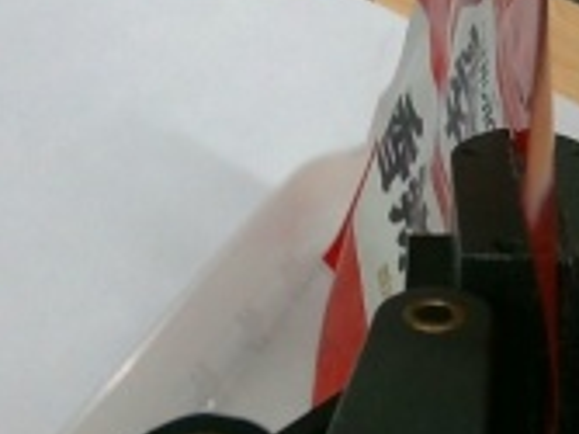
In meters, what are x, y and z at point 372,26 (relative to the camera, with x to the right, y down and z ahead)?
(0.042, -0.096, 0.373)

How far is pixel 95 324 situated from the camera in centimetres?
29.9

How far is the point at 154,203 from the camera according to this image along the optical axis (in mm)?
324

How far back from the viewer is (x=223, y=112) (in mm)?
348

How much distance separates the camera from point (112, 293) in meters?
0.305

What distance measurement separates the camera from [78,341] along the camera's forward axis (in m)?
0.295

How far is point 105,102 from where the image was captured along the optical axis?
1.159ft

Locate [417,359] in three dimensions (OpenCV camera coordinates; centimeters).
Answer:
(1.1, 1.3, 6.7)

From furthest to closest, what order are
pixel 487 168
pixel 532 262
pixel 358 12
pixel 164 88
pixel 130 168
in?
pixel 358 12 > pixel 164 88 > pixel 130 168 > pixel 487 168 > pixel 532 262

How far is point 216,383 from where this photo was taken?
0.284 m

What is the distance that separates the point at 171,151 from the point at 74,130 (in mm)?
42

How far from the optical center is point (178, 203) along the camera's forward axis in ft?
1.062

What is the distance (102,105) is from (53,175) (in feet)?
0.127

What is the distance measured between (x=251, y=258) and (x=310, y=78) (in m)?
0.120

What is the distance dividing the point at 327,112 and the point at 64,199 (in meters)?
0.114

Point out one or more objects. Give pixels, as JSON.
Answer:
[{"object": "packet", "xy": [483, 26]}]

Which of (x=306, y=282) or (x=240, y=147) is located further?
(x=240, y=147)

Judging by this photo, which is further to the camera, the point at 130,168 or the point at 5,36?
the point at 5,36
